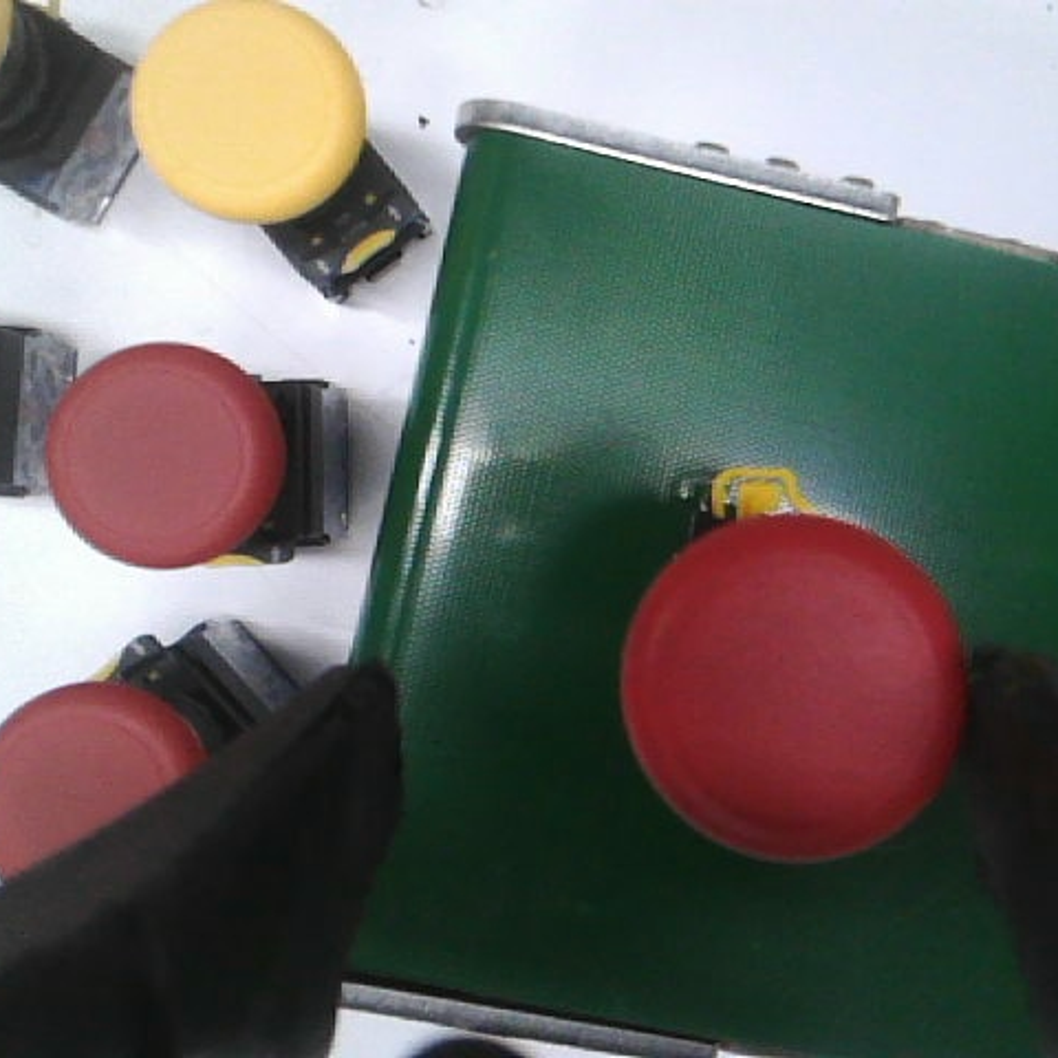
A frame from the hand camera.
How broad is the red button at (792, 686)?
Approximately 3.8 cm.
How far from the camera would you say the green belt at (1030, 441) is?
Approximately 19.9 cm.
